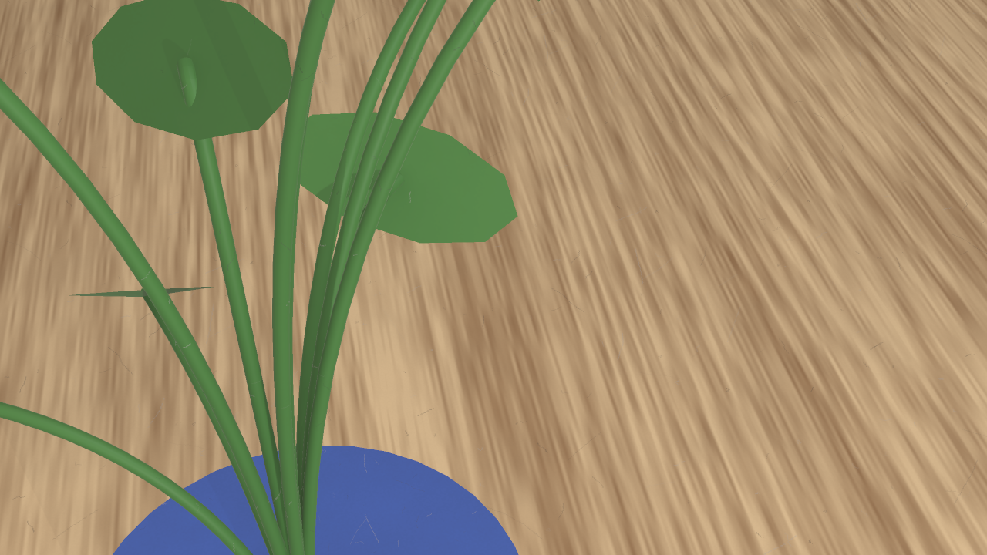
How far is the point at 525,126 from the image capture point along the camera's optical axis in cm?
78.0

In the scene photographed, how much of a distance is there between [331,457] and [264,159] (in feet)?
1.25

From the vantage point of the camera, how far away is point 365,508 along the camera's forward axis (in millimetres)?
396

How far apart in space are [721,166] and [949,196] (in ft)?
0.46

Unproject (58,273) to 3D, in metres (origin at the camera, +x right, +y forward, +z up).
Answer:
(-0.249, 0.675, 0.002)

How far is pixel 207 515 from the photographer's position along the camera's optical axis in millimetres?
331

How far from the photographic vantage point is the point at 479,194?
315 millimetres

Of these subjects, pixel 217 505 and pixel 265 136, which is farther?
pixel 265 136

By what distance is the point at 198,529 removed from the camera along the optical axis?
39.0 centimetres

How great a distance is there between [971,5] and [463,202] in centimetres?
71.0

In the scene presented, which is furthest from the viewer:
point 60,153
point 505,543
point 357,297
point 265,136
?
point 265,136

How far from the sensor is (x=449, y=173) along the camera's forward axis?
31.5cm

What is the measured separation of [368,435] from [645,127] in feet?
1.01

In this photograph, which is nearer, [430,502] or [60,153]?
[60,153]

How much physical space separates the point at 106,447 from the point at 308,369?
0.06 metres

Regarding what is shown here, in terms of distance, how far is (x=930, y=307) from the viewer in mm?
651

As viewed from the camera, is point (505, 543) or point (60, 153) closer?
point (60, 153)

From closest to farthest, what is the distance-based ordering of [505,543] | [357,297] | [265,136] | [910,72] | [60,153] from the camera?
1. [60,153]
2. [505,543]
3. [357,297]
4. [265,136]
5. [910,72]

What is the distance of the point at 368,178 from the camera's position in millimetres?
282

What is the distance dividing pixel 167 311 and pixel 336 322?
0.04 meters

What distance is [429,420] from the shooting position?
1.942 feet

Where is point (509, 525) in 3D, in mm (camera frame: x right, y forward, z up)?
(7, 545, -115)

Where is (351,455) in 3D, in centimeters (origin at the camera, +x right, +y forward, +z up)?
(-5.0, 41.3, -6.2)
